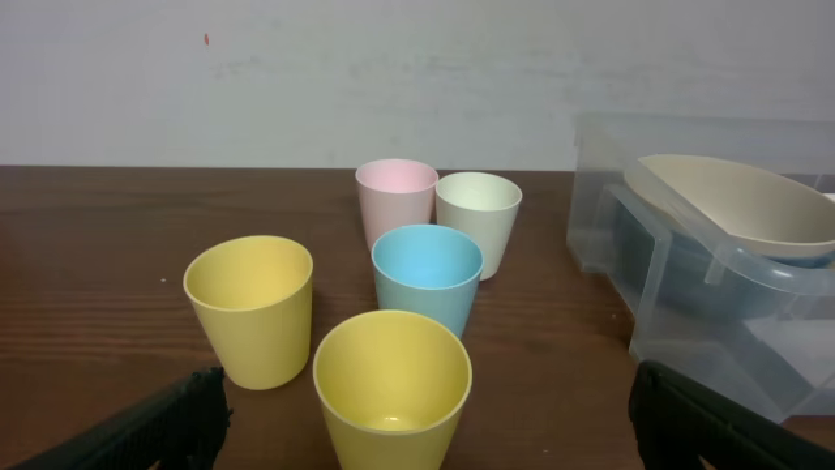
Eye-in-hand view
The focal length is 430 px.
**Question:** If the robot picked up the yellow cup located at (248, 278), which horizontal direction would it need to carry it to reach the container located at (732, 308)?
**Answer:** Right.

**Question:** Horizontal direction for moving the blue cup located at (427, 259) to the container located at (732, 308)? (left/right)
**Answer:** Right.

